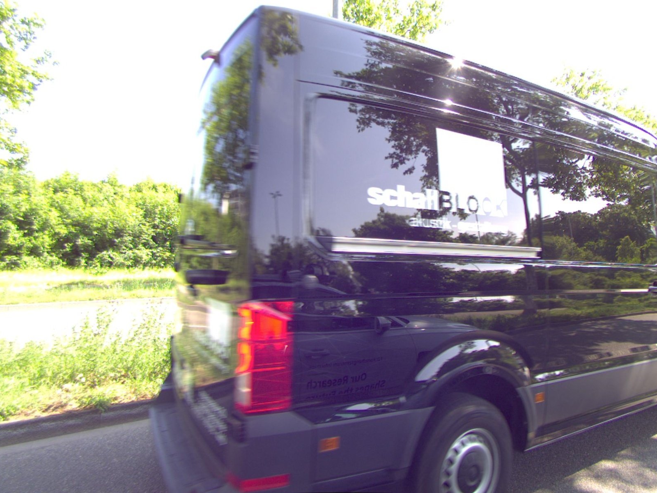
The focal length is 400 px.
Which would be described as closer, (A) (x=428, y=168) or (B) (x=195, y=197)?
(B) (x=195, y=197)

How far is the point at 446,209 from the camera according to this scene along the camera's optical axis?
6.41ft

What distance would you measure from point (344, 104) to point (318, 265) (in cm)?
65

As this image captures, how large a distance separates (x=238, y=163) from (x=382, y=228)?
0.68 meters

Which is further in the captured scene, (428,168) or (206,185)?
(428,168)

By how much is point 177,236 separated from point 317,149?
0.61 metres

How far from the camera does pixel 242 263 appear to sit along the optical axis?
149cm

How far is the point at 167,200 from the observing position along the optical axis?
144 cm

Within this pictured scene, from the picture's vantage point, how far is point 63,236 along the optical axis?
1282 mm

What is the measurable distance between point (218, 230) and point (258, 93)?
24.7 inches

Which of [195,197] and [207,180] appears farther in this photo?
[207,180]

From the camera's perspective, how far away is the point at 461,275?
6.95 ft

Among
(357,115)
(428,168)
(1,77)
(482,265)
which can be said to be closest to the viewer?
(1,77)

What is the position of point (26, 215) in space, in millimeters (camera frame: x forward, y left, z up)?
(1250, 898, 90)

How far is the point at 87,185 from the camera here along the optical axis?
1.32 meters

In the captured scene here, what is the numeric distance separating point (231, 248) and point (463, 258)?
1214 mm

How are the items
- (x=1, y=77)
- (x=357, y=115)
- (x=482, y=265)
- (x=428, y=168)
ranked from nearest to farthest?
(x=1, y=77), (x=357, y=115), (x=428, y=168), (x=482, y=265)

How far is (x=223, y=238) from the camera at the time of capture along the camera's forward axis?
134cm

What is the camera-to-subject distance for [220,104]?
5.06 feet

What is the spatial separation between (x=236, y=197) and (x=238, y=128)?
263 mm

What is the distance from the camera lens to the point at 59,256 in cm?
125

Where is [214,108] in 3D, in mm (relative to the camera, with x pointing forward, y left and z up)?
(1514, 416, 488)

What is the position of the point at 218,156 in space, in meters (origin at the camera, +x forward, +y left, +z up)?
(1.53, 0.41, 0.32)
